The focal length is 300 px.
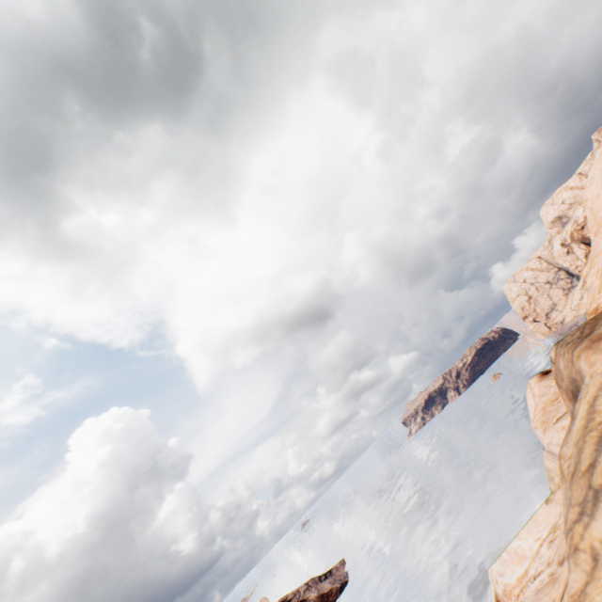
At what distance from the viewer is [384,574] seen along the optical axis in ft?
241

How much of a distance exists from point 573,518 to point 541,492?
62.8 m

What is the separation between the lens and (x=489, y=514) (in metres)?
58.1

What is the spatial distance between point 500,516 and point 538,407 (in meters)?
48.9

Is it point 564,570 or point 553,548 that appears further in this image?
point 553,548

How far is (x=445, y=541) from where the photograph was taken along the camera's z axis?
6300cm

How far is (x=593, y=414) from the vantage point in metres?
7.68

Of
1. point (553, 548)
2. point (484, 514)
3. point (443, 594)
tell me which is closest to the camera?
point (553, 548)

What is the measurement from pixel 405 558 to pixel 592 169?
285ft

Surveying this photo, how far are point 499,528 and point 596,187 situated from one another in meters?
60.2

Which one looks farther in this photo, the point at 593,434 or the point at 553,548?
the point at 553,548

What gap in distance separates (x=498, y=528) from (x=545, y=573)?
58336mm

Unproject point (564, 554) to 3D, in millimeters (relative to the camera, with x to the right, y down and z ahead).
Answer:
(8279, 7955, 9445)

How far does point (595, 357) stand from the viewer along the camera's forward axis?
29.1 ft

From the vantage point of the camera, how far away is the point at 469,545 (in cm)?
5519

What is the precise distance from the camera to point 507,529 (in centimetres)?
5034

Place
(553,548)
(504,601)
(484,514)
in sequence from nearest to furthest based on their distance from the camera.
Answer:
1. (553,548)
2. (504,601)
3. (484,514)

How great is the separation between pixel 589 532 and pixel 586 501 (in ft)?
2.18

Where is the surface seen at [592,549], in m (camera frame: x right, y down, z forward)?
(5.56, 4.75, 5.75)

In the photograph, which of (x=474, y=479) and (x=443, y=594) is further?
(x=474, y=479)

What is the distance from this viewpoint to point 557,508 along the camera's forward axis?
43.9 feet

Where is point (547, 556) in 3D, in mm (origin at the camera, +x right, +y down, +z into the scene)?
(9453, 9777, 11523)

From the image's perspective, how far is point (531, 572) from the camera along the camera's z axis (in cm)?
1271
